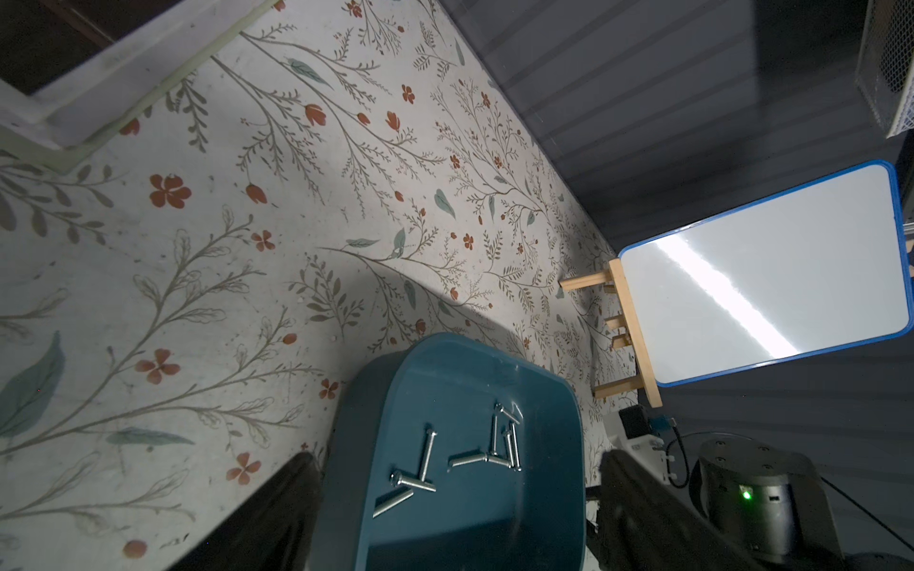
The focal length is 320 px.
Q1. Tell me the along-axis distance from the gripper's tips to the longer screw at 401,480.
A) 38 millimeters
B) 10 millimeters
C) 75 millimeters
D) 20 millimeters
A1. C) 75 millimeters

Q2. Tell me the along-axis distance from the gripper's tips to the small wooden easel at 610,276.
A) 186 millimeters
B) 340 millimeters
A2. B) 340 millimeters

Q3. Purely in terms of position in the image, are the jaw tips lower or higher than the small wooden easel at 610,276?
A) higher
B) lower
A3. B) lower

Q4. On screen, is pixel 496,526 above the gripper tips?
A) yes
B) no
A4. B) no

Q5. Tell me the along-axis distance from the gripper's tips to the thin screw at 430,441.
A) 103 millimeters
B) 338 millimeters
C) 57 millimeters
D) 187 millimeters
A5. A) 103 millimeters

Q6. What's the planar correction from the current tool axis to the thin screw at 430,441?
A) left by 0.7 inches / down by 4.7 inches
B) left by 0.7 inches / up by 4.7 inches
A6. A) left by 0.7 inches / down by 4.7 inches

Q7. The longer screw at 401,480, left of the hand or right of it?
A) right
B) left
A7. B) left

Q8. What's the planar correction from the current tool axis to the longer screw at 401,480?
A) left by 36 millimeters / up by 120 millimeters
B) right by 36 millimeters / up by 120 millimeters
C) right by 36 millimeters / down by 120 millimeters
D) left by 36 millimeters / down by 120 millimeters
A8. D) left by 36 millimeters / down by 120 millimeters

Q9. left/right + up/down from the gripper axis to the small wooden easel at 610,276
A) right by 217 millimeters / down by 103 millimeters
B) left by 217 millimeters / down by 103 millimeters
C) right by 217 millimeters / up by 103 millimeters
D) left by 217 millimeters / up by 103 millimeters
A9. A) right by 217 millimeters / down by 103 millimeters

